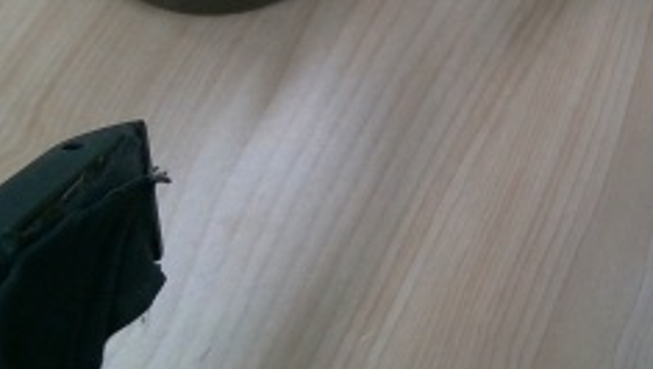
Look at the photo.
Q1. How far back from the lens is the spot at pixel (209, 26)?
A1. 20.5 centimetres

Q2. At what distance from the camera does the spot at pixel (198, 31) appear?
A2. 20.5 centimetres

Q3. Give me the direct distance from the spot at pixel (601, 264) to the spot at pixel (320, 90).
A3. 10.5 centimetres

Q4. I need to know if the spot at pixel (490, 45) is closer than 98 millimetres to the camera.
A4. No

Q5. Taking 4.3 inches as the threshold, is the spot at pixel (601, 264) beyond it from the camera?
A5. Yes

